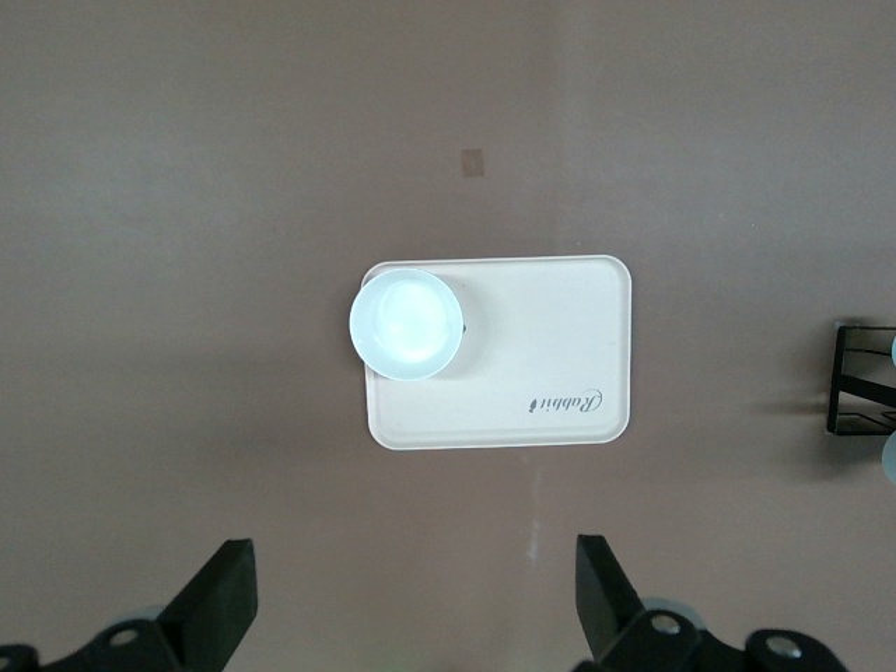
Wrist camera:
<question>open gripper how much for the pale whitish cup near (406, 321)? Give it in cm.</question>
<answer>Approximately 11.9 cm.</answer>
